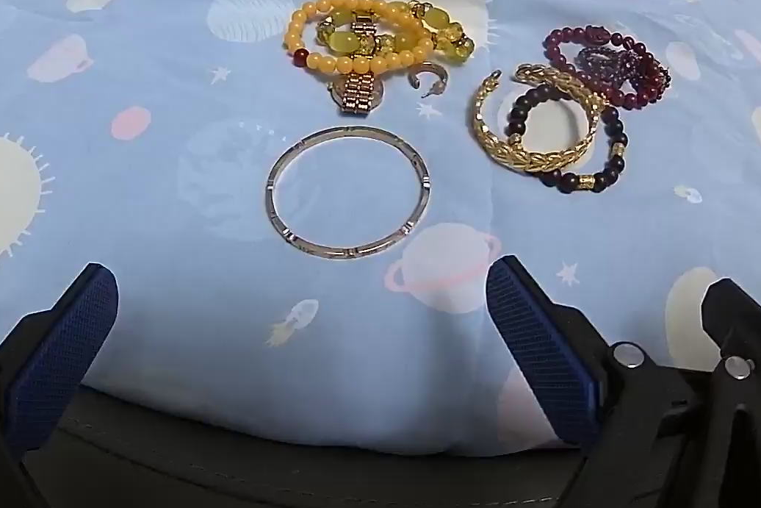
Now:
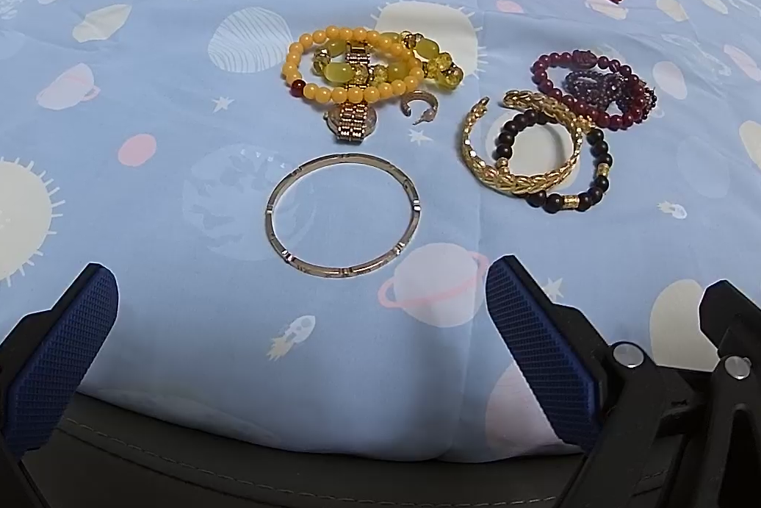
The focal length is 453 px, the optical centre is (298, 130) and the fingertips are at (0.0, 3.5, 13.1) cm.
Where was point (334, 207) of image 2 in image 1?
[339, 183]
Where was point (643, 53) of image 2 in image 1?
[657, 32]
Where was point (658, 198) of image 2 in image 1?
[673, 181]
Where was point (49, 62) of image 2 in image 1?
[41, 35]
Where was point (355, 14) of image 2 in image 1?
out of view
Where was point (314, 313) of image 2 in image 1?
[317, 297]
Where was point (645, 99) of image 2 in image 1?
[659, 78]
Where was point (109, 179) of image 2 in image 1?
[101, 154]
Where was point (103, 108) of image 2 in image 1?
[96, 80]
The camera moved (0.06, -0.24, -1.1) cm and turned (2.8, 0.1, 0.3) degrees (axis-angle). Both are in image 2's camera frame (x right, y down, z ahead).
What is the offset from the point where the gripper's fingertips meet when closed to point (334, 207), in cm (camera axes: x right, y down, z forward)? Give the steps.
In image 1: (339, 183)
Lens distortion: small
Corrected for the turn = (339, 183) rotated by (-2.8, -0.1, -0.3) degrees = (339, 205)
Parallax in x = 339 − 334 = 5 px, too small to triangulate
Estimated depth ≈ 17.9 cm
Right of the camera = (x − centre x) × depth / focal length = (334 − 298) × 17.9 / 453 = 1.4 cm
Down from the camera = (y − centre y) × depth / focal length = (207 − 130) × 17.9 / 453 = 3.0 cm
Offset = (right, down, depth) − fingertips = (1.4, 3.0, 17.9) − (0.0, 3.5, 13.1) = (1.4, -0.5, 4.8) cm
Would the fingertips close on that exact spot? no
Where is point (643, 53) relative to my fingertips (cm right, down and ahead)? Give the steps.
In image 1: (657, 32)
Lens distortion: too large to triangulate
Estimated depth ≈ 23.0 cm
Right of the camera ≈ 22.6 cm
Down from the camera ≈ -5.0 cm
Offset = (right, down, depth) − fingertips = (22.6, -5.0, 23.0) − (0.0, 3.5, 13.1) = (22.6, -8.5, 9.9) cm
Would the fingertips close on that exact spot? no
